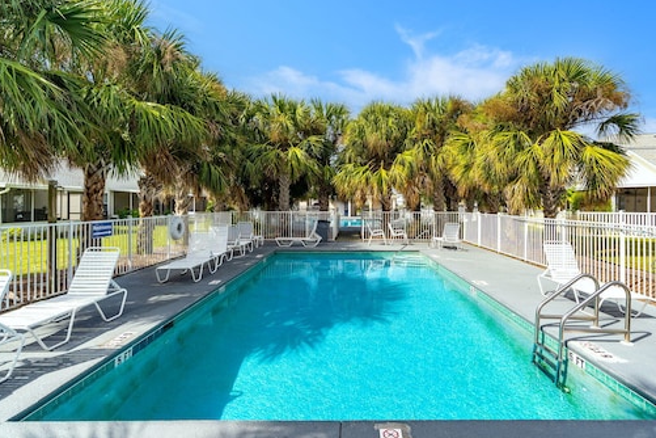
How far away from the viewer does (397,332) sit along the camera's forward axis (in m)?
6.34

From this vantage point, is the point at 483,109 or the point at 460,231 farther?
the point at 460,231

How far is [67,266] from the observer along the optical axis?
7.70 metres

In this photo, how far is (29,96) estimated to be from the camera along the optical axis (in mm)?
4930

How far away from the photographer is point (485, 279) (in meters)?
8.53

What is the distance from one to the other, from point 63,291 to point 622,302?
966cm

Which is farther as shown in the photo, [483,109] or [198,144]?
[483,109]

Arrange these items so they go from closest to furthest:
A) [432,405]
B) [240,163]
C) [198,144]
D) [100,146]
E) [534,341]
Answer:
[432,405]
[534,341]
[100,146]
[198,144]
[240,163]

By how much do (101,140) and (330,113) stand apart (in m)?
12.4

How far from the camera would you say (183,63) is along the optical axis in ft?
30.7

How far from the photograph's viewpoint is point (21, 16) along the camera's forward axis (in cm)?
507

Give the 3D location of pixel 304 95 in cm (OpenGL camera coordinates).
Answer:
(-109, 603, -1810)

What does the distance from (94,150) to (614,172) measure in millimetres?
12623

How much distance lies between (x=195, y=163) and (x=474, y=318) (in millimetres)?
9406

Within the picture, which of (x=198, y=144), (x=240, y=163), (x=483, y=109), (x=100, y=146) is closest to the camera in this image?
(x=100, y=146)

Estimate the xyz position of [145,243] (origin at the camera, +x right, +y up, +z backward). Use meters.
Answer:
(-4.81, -0.63, -10.40)

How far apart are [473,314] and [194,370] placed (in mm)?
4908

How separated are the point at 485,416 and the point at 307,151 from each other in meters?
15.0

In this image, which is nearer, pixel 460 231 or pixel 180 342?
pixel 180 342

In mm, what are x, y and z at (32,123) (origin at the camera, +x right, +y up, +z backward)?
(-3624, 1180, -4836)

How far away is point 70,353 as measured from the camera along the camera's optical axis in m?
4.47

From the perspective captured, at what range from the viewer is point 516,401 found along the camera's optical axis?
401 cm

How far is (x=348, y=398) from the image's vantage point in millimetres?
4306
